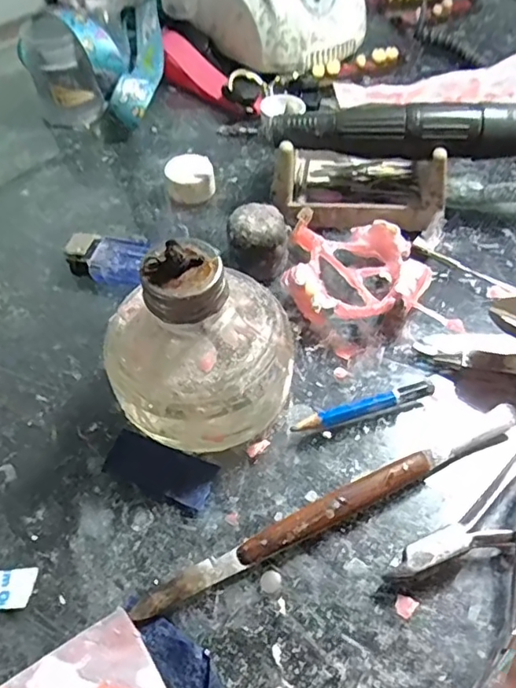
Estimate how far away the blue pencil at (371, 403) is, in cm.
24.2
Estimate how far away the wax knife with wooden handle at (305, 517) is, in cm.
21.6
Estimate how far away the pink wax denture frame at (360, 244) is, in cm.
27.9
